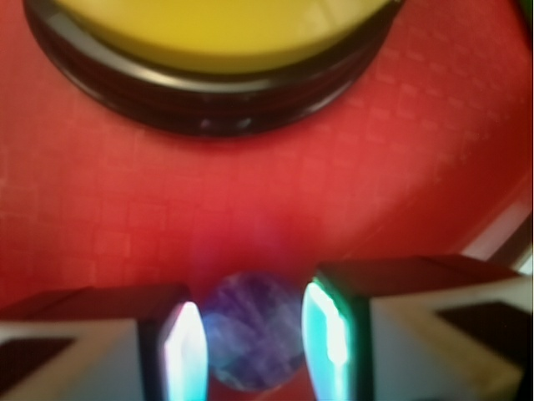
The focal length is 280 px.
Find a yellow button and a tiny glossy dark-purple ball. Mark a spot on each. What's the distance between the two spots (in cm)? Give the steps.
Yellow button: pixel (218, 34), depth ≈ 4.1 cm
Tiny glossy dark-purple ball: pixel (252, 333), depth ≈ 5.6 cm
Offset across the image ≈ 5.3 cm
Depth offset = 5.6 - 4.1 = 1.5 cm
Distance = sqrt(offset across the image^2 + depth offset^2) = sqrt(5.3^2 + 1.5^2) = 5.5 cm
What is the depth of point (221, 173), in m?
0.070
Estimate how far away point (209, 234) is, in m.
0.072
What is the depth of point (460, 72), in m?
0.076
